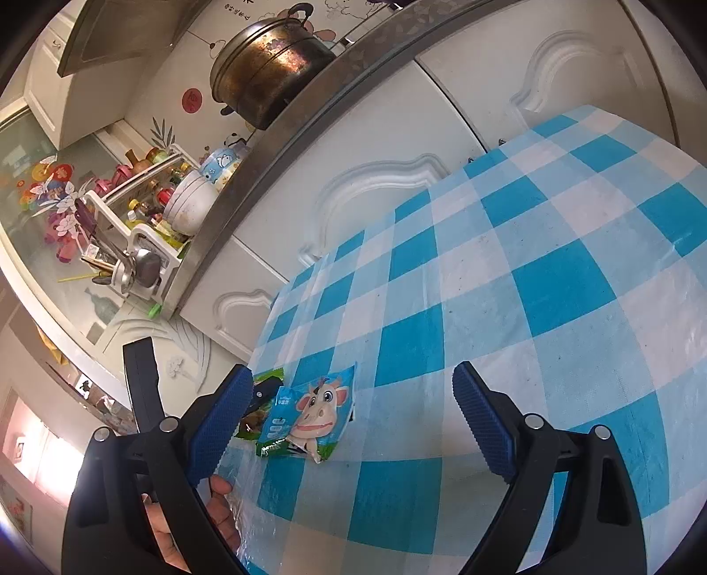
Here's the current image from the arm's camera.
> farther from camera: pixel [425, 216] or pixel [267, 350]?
Pixel [267, 350].
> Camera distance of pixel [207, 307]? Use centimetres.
61.7 cm.
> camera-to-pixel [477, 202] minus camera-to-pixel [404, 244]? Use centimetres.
-5.1 cm.
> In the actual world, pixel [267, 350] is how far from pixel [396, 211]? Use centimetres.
26.9 cm.
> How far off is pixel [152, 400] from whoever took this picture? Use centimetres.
14.8 cm.
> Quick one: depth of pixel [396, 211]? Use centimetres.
36.4 cm.
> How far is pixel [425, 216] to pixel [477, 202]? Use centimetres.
7.0 cm.
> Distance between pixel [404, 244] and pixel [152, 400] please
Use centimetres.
28.1 cm.
